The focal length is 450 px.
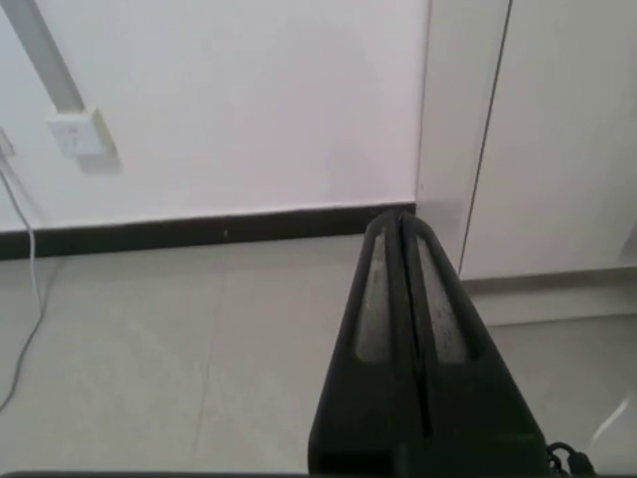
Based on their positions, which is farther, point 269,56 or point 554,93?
point 269,56

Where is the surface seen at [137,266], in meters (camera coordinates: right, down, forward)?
(-0.301, 0.047, 0.766)

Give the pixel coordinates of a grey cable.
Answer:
(16, 212)

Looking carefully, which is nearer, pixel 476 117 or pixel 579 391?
pixel 476 117

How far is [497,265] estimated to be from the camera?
54.5 centimetres

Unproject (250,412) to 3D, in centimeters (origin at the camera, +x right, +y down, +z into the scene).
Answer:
(-8.7, 22.3, 57.2)

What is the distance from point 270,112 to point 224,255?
261 millimetres

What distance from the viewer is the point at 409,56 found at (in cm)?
60.2

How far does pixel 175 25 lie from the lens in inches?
22.76

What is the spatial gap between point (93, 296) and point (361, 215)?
45.2 cm

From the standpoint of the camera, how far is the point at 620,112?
0.411 metres

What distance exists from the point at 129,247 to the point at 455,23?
2.009 feet

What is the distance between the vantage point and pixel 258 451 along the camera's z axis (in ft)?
1.759

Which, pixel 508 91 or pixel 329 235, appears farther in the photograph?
pixel 329 235

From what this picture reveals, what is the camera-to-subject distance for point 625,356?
585 mm

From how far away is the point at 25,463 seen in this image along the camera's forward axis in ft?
1.810

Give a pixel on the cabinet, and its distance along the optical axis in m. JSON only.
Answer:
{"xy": [568, 132], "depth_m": 0.424}

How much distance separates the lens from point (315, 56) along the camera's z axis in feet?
1.981

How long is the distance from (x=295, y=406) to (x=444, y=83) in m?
0.445
